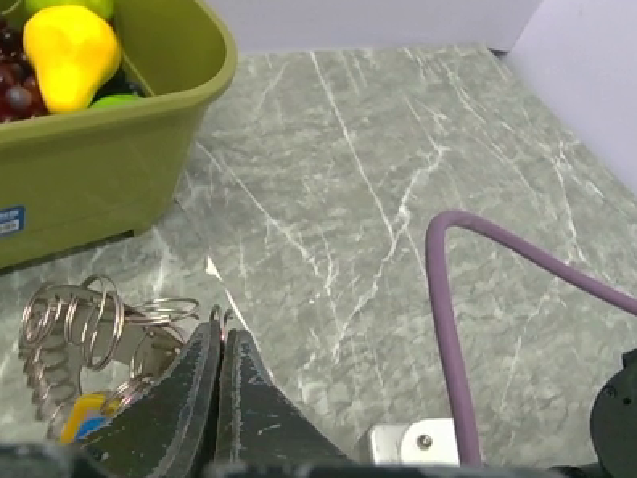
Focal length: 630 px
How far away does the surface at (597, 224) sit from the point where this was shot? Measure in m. Close to 0.785 m.
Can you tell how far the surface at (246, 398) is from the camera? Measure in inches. 3.8 in or so.
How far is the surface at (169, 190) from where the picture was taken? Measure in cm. It's about 49.9 cm away.
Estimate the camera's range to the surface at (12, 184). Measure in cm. About 36.9 cm from the camera.
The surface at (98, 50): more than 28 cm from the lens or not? yes
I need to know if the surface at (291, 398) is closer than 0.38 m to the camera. no
